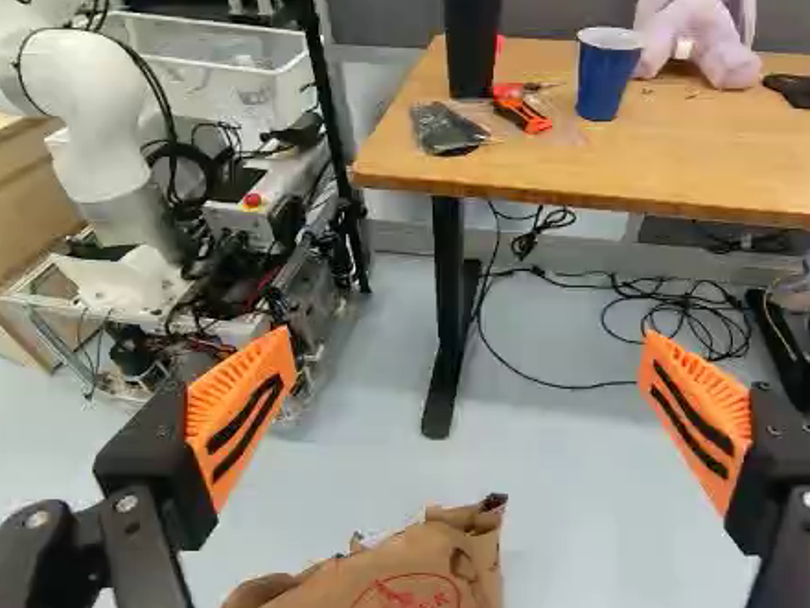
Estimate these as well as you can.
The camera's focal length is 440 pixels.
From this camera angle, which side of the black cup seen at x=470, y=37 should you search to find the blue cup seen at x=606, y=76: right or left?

right

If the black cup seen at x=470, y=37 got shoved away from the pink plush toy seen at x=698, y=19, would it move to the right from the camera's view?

no

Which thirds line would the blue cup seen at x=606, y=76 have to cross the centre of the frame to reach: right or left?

left

